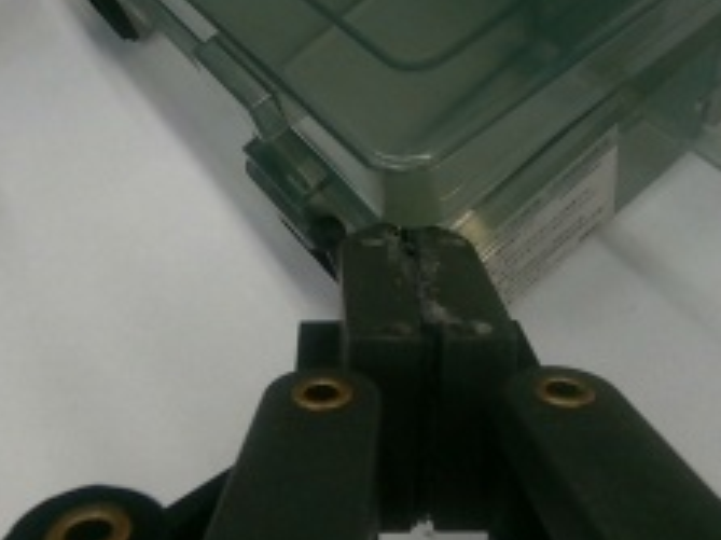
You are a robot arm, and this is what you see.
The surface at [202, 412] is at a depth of 0.150 m.
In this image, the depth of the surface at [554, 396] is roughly 0.077 m.
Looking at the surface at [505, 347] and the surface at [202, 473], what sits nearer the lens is the surface at [505, 347].
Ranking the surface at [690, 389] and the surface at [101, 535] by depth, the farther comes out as the surface at [690, 389].
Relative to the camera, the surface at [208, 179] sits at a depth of 0.181 m.
